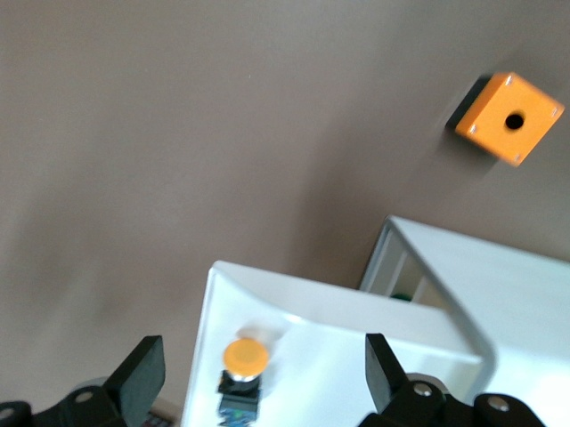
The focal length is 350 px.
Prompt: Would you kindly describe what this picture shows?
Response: Two black gripper fingers are seen over a grey-brown surface with two white containers, one holding a part with a round orange top, and an orange and black box with a round hole lying nearby.

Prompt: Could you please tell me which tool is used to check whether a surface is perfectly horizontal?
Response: A spirit level

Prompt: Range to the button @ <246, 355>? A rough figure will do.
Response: Approximately 28 centimeters.

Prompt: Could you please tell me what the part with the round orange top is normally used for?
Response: It looks like a push button, which is normally pressed by hand to control a machine or circuit.

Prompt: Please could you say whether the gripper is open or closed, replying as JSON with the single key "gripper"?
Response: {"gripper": "open"}

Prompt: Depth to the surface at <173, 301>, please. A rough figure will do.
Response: Approximately 56 centimeters.

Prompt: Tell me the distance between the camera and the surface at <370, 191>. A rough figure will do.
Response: Approximately 48 centimeters.

